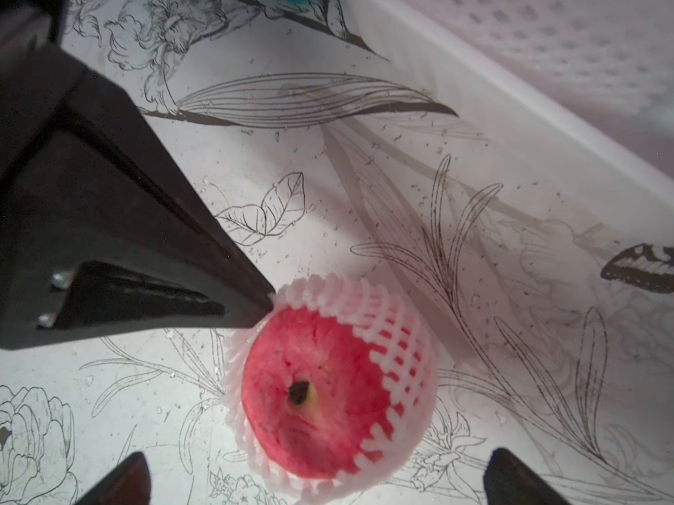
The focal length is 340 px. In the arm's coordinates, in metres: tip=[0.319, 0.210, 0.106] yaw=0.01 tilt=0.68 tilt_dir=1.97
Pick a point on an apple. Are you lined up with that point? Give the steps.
Apple: pixel (312, 400)
Going straight down, the gripper lands at: (336, 450)
Offset right in the image ≈ -0.009 m
Offset up in the image ≈ 0.015 m
Image right, in the arm's axes = (cos(yaw), sin(yaw)) = (cos(0.01), sin(0.01)) = (1.000, 0.010)
Image up, in the arm's axes = (-sin(yaw), cos(yaw)) = (-0.010, 1.000)
Move = offset right · image right + offset up · image up = -0.009 · (1.000, 0.010) + 0.015 · (-0.010, 1.000) = (-0.009, 0.015) m
Target = tip + move = (0.319, 0.210) + (-0.009, 0.015) = (0.310, 0.225) m
Length of the move = √((-0.009)² + 0.015²) = 0.017 m
Lined up (within 0.02 m)? 0.017 < 0.02, so yes
